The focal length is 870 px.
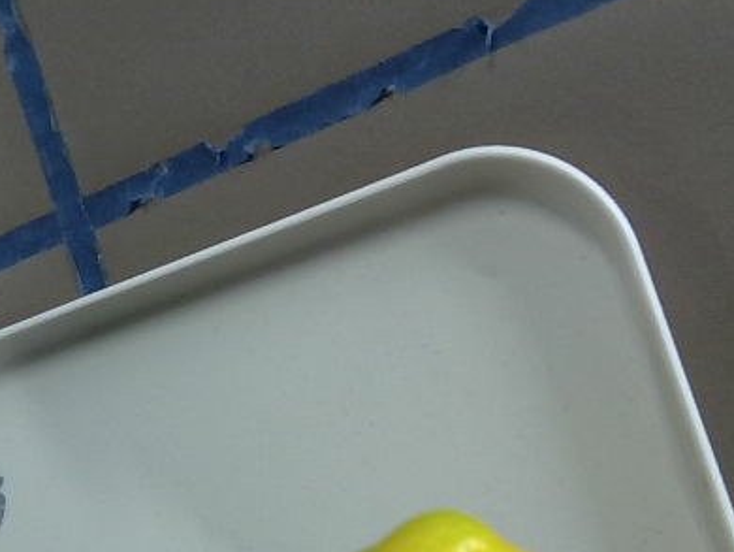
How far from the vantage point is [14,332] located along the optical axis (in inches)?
9.57

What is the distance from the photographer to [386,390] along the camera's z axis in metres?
0.222

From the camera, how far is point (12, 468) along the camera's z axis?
25.7cm

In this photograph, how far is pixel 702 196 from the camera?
0.202 m

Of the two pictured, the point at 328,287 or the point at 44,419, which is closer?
the point at 328,287

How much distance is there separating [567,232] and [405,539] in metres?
0.091

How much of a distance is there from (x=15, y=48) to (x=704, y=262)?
0.659ft

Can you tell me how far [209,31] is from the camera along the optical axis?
240 mm

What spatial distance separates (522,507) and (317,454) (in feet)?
0.179

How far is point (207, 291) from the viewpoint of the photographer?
0.778 ft

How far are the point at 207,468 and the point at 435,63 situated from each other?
12.3 cm

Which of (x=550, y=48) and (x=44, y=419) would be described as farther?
(x=44, y=419)

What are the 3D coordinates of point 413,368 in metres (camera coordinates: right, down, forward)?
(0.012, 0.023, 0.220)

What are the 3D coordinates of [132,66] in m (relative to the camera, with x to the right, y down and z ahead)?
(-0.066, -0.059, 0.247)

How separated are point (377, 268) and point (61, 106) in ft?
0.353

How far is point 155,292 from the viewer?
0.775ft

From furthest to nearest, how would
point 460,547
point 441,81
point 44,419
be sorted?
1. point 44,419
2. point 441,81
3. point 460,547

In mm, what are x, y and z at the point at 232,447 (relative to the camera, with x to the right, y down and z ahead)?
(-37, 47, 235)

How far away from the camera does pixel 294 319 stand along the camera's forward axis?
23.0cm

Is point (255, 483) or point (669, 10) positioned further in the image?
point (255, 483)

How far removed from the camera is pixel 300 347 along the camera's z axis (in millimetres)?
229

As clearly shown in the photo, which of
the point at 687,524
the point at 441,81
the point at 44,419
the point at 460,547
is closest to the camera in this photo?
the point at 460,547

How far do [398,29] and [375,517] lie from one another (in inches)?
4.92
